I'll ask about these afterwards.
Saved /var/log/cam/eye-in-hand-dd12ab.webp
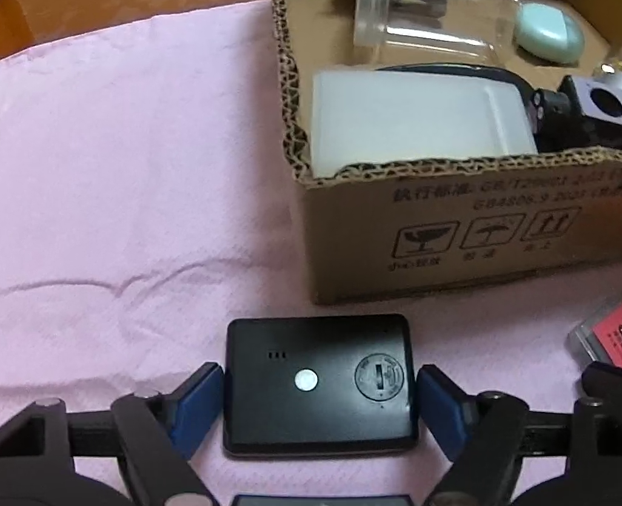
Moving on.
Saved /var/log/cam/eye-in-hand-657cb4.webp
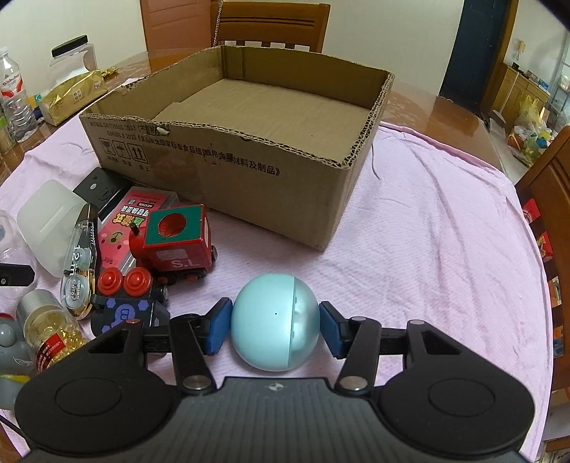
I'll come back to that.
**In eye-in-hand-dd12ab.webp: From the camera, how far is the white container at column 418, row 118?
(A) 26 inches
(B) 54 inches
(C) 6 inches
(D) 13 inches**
(C)

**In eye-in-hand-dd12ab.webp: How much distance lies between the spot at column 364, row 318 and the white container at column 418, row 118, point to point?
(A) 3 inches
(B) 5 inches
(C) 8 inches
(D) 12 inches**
(A)

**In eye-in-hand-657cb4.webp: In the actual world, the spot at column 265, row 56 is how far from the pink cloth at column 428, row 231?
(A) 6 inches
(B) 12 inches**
(B)

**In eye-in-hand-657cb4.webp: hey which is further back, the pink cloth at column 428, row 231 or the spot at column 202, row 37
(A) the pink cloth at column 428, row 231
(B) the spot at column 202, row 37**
(B)

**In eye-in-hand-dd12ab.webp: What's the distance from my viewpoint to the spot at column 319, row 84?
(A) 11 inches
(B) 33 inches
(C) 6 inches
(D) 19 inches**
(C)

